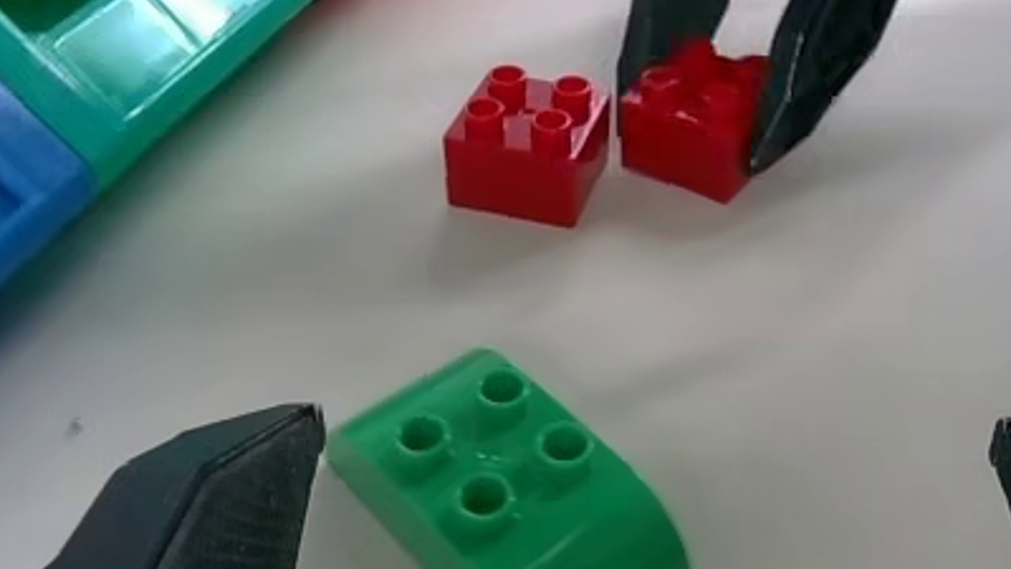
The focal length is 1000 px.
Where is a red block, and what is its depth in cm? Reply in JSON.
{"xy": [529, 140], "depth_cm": 22.1}
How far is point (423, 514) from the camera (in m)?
0.148
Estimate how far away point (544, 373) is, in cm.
19.8
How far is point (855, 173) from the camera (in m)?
0.240
